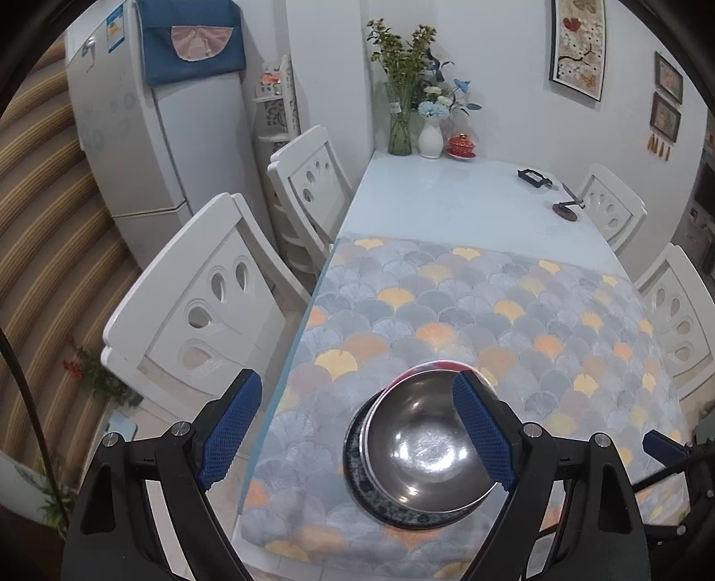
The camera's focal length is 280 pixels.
depth of the spot at [554, 252]: 506 mm.
nearer of the spot at [324, 159] and the spot at [132, 290]: The spot at [132, 290].
measured depth of the spot at [275, 106]: 881 mm.
distance camera to the spot at [385, 105]: 823 mm.
range the spot at [287, 301] to the spot at [496, 339]: 429 mm.
estimated depth of the spot at [287, 301]: 592 mm.
the spot at [496, 339] camera distance: 363 mm.
